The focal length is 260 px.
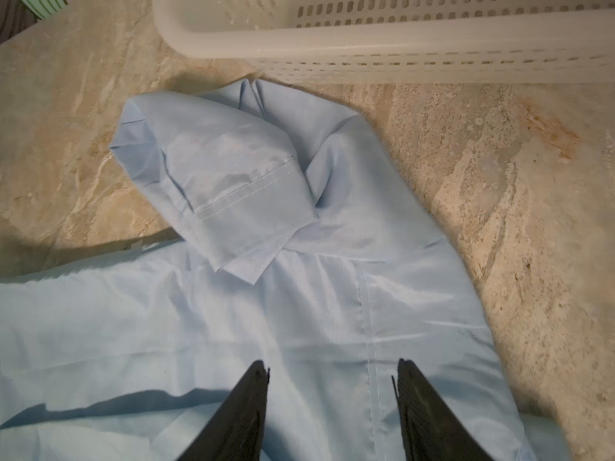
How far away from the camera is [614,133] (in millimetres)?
165

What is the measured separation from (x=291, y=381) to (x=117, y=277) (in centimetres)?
21.4

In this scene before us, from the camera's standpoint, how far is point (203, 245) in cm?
24.5

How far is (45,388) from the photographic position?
1.138 ft

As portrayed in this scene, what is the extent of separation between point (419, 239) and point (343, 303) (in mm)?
83

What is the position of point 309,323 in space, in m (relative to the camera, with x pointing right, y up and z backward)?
(0.003, -0.080, -0.238)

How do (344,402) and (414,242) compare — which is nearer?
(414,242)

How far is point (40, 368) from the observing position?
353mm

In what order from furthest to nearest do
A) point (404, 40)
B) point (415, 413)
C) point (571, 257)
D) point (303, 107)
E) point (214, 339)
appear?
point (214, 339)
point (303, 107)
point (571, 257)
point (404, 40)
point (415, 413)

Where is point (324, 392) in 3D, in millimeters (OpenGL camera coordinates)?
(16, -135, -232)

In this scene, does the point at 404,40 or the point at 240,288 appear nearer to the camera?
the point at 404,40

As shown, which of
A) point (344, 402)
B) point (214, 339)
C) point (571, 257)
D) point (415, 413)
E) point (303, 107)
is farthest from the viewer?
point (214, 339)

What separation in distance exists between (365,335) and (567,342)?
5.78 inches

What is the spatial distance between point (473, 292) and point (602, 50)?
0.495 ft

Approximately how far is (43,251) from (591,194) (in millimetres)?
574

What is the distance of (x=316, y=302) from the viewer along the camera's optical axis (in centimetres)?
23.7

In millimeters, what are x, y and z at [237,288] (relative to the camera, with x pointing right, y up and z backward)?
(-68, -54, -265)

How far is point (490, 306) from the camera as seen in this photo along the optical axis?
0.19 m

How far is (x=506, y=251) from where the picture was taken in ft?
0.61

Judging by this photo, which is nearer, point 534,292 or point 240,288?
point 534,292

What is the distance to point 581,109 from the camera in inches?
6.77

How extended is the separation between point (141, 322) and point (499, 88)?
39.7 centimetres

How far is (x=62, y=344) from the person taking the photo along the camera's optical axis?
0.34 m
